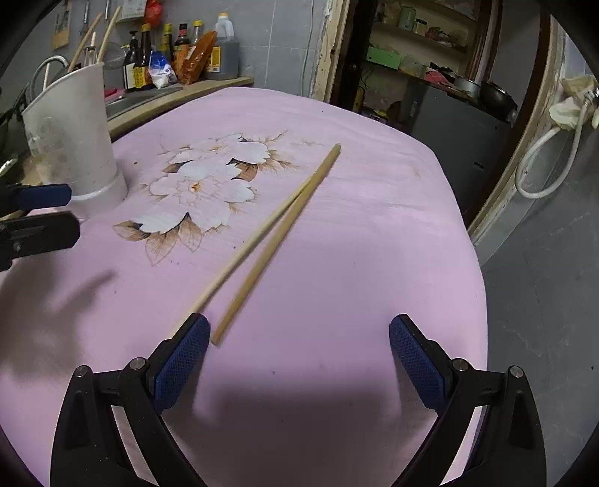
Query: How far is the chopsticks at 276,240 from where the picture was taken?
Result: 15.0 cm.
Query: How far is the cloth at 374,243 from where the picture was taken?
Result: 15.6 cm.
Query: How far is the spot at 394,212 from where the picture was taken?
Result: 18.2 cm.
Query: How far is the spot at 384,251 from where the picture was taken?
Result: 15.2 cm.
Query: How far is the spot at 198,226 from where the picture was taken?
Result: 15.0 cm.
Query: How far is the spot at 187,194 from where the picture was taken?
Result: 16.7 cm.
